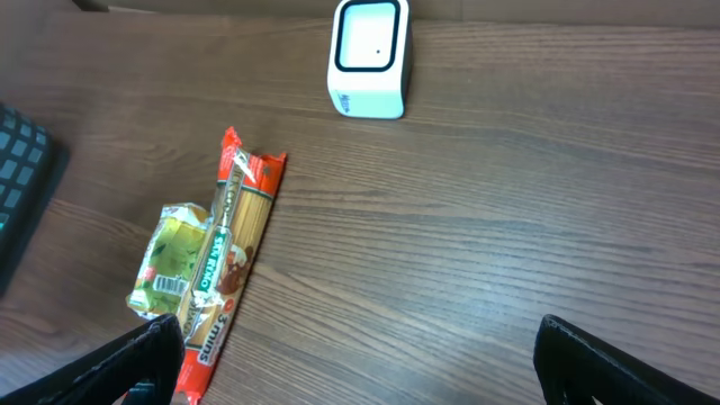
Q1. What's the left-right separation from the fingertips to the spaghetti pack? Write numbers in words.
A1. Seventeen centimetres to the left.

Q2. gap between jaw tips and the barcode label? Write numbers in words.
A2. Thirty-nine centimetres.

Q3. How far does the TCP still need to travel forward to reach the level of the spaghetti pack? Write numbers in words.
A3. Twenty-eight centimetres.

